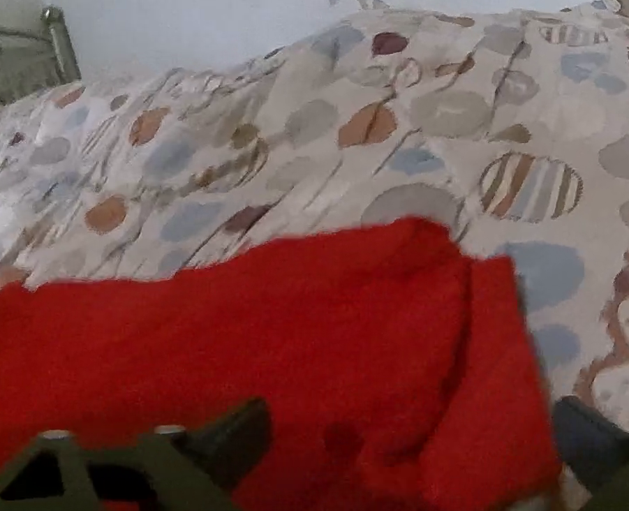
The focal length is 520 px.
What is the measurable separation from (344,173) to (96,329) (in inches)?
9.31

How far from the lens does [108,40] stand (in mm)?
1725

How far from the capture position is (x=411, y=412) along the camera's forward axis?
7.98 inches

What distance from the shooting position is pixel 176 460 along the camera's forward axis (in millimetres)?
85

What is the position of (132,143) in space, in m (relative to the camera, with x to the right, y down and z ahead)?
(-0.232, -0.139, 0.618)

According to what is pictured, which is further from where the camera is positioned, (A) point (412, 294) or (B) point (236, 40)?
(B) point (236, 40)

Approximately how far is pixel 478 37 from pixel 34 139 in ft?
2.28

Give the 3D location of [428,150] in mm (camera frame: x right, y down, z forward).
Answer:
(94, -89, 426)

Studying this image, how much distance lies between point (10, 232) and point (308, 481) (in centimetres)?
54.6

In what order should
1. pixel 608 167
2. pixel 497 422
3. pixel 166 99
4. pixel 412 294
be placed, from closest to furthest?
pixel 497 422
pixel 412 294
pixel 608 167
pixel 166 99

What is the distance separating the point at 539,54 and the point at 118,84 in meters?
0.64

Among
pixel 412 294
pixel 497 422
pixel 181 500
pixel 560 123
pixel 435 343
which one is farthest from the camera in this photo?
pixel 560 123

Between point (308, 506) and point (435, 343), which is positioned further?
point (435, 343)

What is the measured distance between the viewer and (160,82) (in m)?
0.69

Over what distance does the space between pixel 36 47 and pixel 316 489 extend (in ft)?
6.71

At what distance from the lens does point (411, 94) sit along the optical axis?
0.49m

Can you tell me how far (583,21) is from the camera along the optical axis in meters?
0.56

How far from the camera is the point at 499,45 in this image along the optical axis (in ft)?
1.72

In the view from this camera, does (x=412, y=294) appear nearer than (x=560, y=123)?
Yes

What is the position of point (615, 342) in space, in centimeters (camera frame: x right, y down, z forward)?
(14.9, 4.3, 22.7)

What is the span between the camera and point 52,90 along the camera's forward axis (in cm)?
87.3

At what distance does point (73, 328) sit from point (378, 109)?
0.34 meters

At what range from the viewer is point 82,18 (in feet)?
5.62
